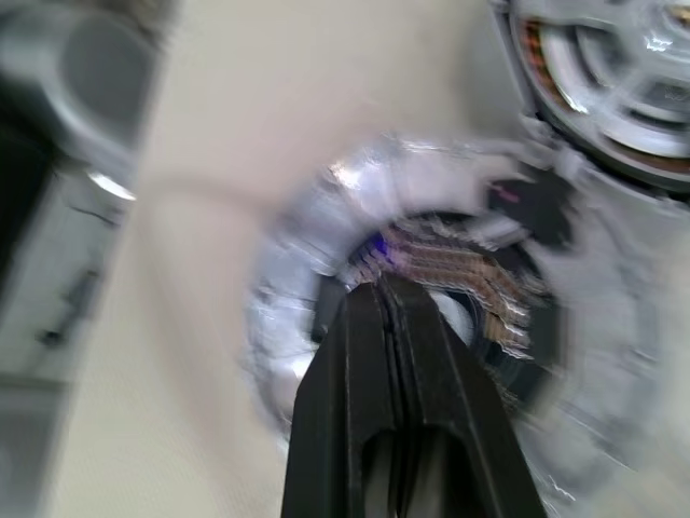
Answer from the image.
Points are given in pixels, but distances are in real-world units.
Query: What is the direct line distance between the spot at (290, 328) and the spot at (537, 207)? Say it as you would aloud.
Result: seventy-seven millimetres
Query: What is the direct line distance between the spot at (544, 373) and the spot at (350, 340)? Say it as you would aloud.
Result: seventy millimetres
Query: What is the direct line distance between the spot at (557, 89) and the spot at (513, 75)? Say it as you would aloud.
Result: fifteen millimetres
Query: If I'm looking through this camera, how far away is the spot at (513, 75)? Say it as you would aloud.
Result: one hundred twenty-nine millimetres
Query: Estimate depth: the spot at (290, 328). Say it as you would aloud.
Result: one hundred twenty-three millimetres
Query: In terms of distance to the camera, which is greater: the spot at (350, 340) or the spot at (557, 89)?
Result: the spot at (557, 89)
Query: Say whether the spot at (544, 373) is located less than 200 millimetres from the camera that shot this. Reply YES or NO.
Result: YES
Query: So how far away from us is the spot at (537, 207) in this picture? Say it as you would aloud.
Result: one hundred sixteen millimetres
